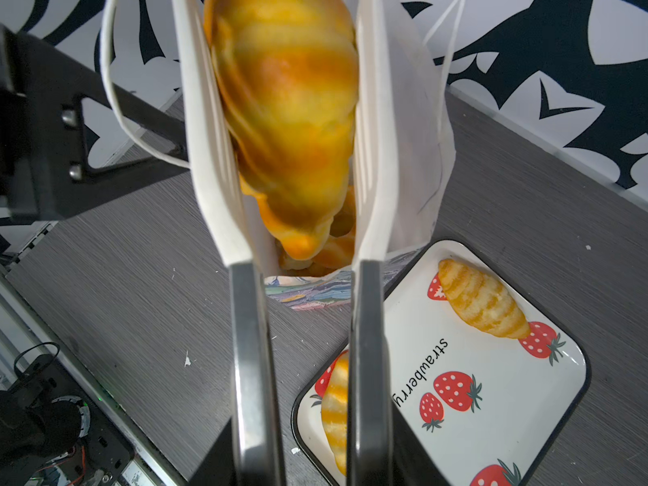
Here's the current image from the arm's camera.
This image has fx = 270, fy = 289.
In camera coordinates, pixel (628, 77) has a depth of 37.8 cm.
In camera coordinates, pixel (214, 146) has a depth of 7.0 cm.
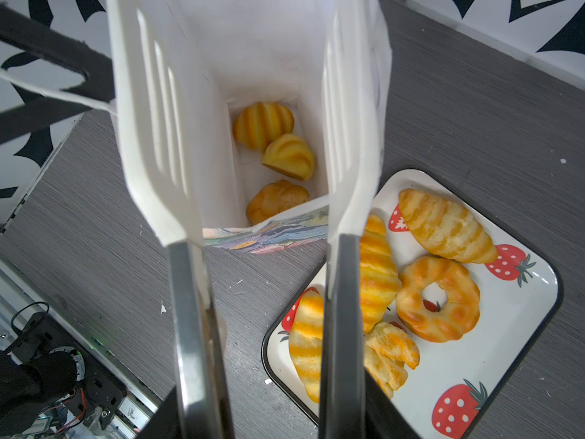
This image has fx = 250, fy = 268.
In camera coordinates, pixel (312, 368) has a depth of 31.6 cm.
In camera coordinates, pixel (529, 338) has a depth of 34.3 cm.
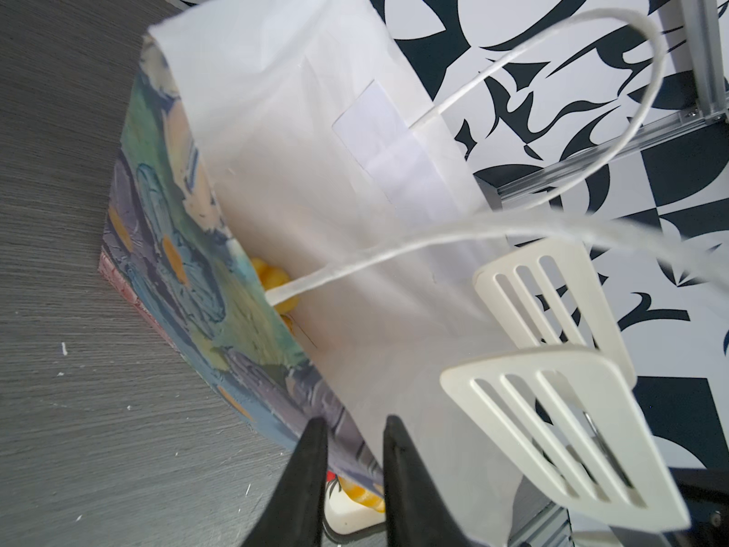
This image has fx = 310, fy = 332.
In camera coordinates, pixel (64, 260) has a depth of 24.5 cm.
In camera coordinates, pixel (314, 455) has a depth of 7.5 cm.
